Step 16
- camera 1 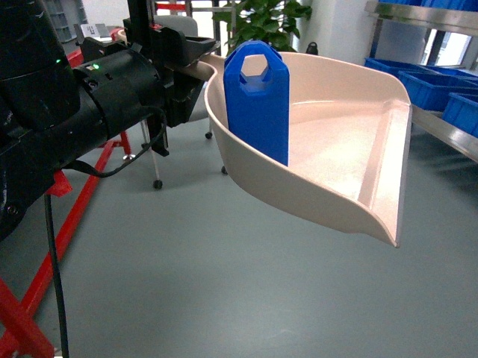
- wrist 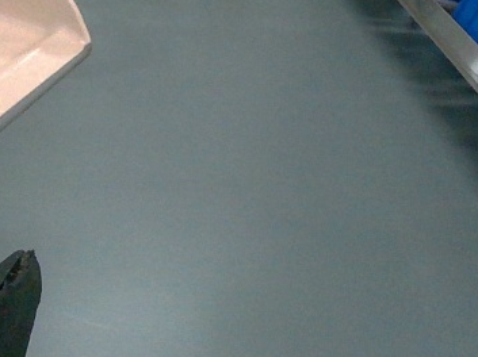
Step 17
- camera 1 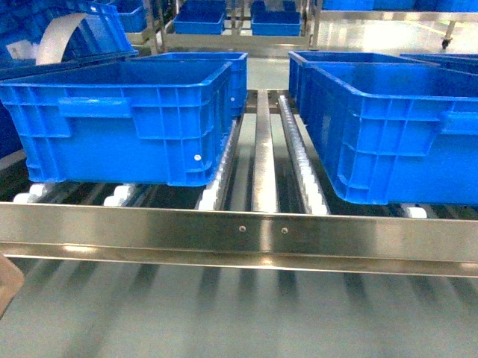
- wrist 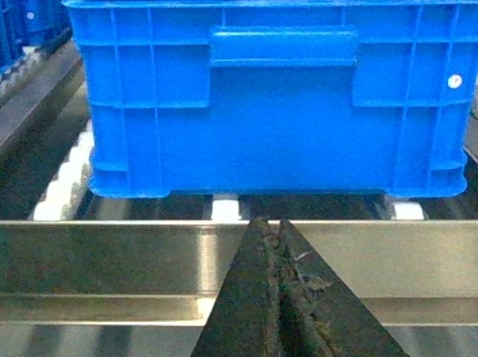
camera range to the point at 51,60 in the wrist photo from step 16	11 in.
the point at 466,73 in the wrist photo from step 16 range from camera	70 in.
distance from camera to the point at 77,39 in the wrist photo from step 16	11 in.
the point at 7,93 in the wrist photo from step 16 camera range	10 in.
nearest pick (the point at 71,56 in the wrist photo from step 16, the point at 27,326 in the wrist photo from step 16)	The point at 27,326 in the wrist photo from step 16.
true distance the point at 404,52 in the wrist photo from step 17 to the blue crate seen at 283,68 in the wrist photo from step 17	3 in.
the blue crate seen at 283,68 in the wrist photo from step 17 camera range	16 in.
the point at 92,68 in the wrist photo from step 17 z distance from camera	16 in.
